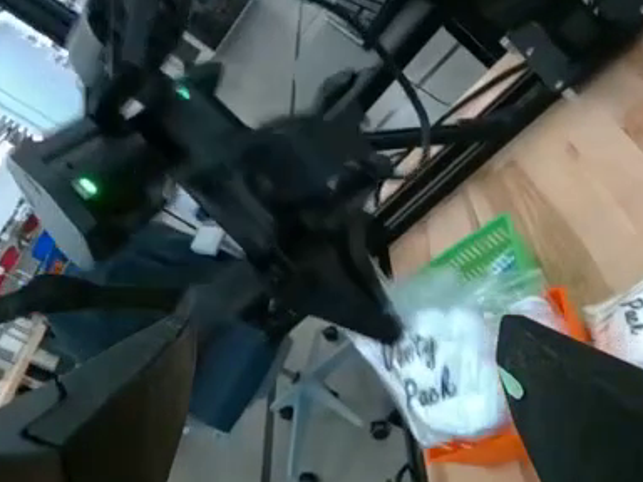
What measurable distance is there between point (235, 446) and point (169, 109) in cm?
254.8

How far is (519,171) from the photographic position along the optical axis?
0.653 metres

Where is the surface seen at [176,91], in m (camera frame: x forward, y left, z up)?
(0.324, 0.088, 0.090)

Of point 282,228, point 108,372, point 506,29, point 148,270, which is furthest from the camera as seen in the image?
point 148,270

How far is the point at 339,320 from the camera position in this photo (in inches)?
13.02

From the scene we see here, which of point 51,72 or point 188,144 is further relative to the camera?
point 51,72

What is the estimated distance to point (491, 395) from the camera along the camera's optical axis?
304 mm

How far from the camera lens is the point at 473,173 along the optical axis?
72.5cm

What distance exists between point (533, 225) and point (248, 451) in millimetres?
2226

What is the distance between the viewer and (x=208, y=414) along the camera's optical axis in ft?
5.603

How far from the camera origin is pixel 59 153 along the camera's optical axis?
286mm

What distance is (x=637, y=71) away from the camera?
22.99 inches

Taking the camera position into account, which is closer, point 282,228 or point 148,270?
point 282,228

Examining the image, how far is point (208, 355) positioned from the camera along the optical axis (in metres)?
1.898

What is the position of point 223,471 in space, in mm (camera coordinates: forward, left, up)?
(2586, 473, -1108)

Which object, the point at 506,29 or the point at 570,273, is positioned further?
the point at 506,29

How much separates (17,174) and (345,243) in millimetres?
187

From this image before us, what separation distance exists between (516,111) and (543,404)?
0.652 m

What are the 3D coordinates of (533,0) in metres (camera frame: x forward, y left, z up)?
(0.598, -0.229, 0.261)

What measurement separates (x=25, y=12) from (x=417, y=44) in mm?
689

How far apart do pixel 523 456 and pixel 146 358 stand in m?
0.456

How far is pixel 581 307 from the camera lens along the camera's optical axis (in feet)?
1.615

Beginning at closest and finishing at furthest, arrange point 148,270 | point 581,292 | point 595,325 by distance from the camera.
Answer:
point 595,325 < point 581,292 < point 148,270
